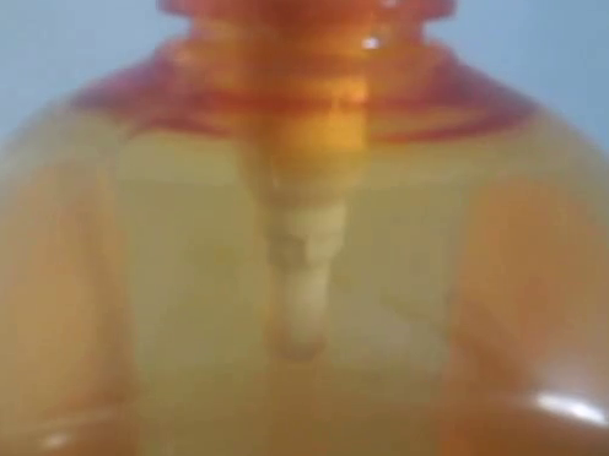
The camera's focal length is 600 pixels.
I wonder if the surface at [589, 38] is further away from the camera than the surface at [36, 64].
no
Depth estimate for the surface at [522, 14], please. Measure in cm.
Around 38.3 cm.
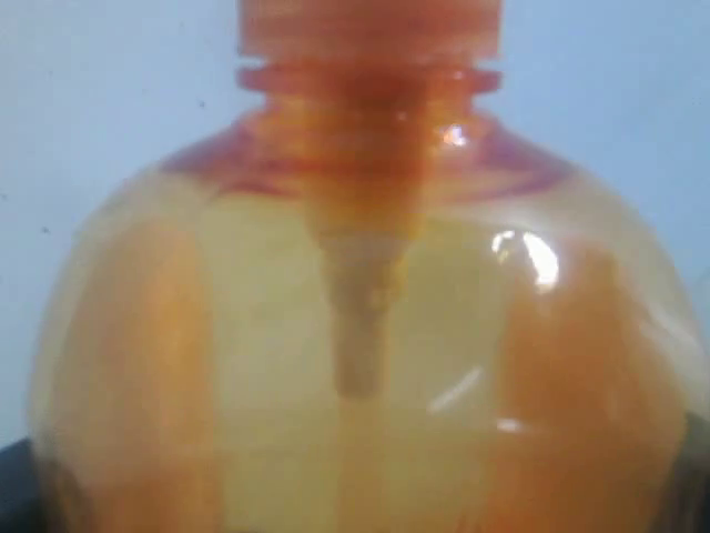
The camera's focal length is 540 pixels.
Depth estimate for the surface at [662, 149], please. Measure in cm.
Around 36.8 cm.
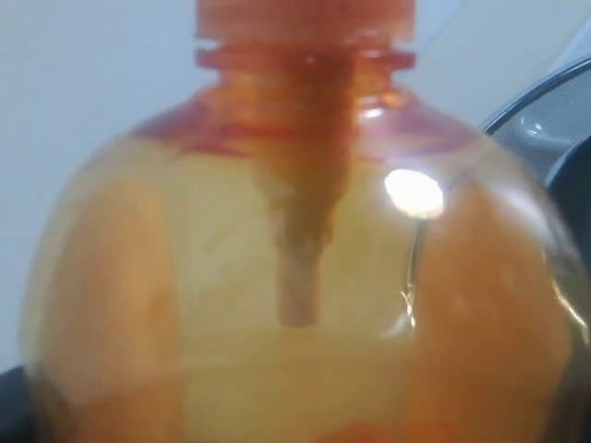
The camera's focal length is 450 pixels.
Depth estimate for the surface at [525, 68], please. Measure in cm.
Around 36.9 cm.
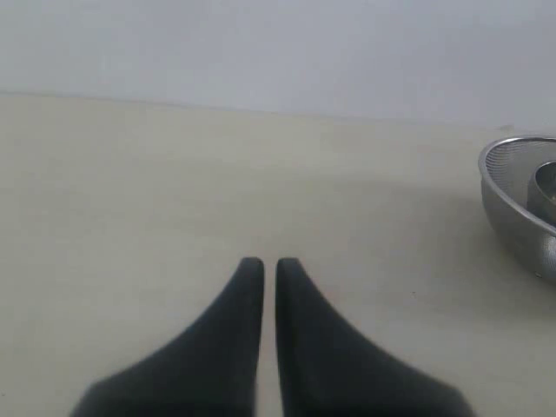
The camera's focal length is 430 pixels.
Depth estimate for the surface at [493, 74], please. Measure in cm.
Around 60.5 cm.
